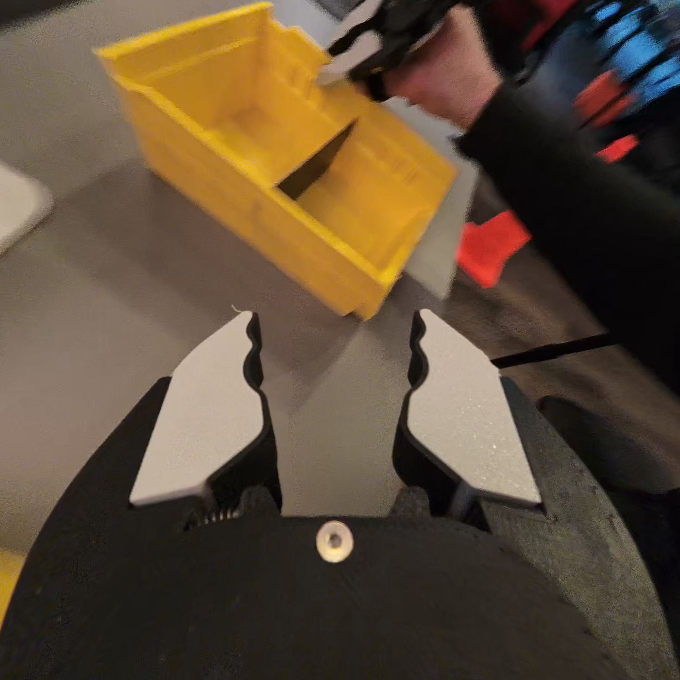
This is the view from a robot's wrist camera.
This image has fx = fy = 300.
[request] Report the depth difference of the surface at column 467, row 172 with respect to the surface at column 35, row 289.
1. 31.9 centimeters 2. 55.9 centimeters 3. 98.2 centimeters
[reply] 1.
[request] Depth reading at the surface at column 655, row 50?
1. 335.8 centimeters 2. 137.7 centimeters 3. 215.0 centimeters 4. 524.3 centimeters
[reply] 1.
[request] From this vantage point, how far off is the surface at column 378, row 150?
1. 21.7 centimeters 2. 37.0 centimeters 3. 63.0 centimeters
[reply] 2.
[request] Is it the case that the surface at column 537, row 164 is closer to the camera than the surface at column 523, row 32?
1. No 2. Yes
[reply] 2.
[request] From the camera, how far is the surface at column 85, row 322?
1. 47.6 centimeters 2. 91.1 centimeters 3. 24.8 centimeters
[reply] 3.
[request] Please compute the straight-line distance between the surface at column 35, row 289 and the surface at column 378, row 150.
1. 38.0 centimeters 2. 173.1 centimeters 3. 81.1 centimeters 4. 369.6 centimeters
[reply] 1.
